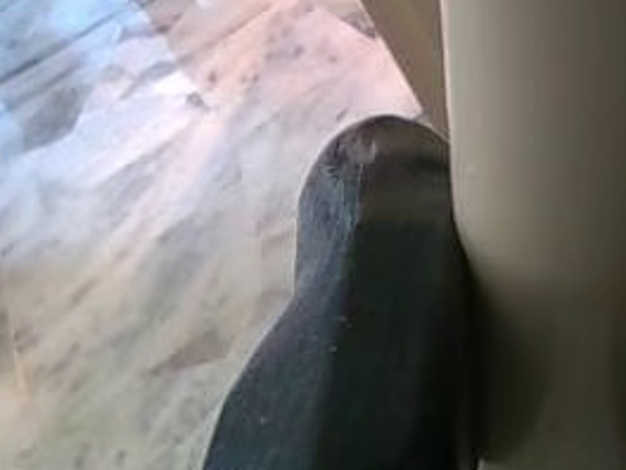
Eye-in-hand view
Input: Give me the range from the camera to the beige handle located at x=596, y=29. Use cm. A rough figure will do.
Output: 6 cm
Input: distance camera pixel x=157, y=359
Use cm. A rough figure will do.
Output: 132 cm
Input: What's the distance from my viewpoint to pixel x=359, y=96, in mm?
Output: 1553 mm
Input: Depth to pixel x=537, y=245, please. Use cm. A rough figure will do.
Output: 7 cm
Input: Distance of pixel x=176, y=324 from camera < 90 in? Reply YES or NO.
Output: YES
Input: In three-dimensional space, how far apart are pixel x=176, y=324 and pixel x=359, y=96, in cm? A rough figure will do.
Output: 46 cm
